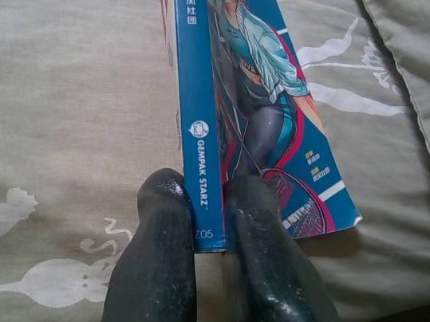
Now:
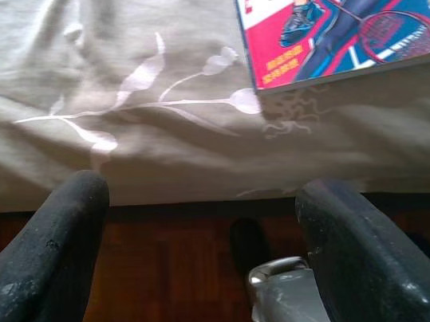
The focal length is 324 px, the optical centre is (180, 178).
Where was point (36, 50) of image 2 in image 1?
out of view
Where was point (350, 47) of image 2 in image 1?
hidden
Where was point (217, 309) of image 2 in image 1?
out of view
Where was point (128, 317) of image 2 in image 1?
out of view
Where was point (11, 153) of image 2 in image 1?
out of view
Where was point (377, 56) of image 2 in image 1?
hidden
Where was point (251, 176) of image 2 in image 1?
out of view
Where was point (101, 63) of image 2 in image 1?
out of view
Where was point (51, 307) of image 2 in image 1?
on the gripper
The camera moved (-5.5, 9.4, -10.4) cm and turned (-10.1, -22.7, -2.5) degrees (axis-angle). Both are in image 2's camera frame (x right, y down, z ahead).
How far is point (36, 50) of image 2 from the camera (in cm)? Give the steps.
In image 1: out of view, so can't triangulate
Estimated depth: about 27.9 cm
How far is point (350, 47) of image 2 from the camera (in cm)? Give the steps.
In image 1: hidden, so can't triangulate
Estimated depth: about 22.1 cm
